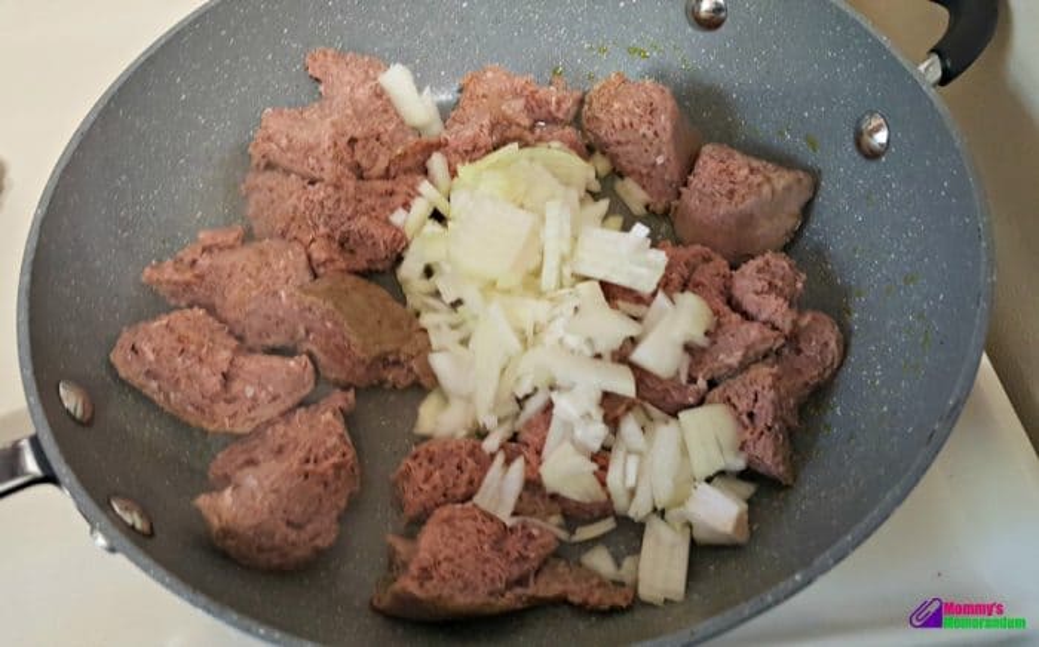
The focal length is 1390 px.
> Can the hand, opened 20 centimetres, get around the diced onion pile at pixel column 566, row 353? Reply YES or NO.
YES.
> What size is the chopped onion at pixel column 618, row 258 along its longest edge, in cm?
2.7 centimetres.
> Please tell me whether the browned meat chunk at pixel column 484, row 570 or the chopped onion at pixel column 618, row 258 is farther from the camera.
The chopped onion.
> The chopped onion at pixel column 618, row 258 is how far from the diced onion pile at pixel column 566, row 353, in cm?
3.5 centimetres.
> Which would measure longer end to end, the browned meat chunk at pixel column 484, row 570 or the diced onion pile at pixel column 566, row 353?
The diced onion pile.
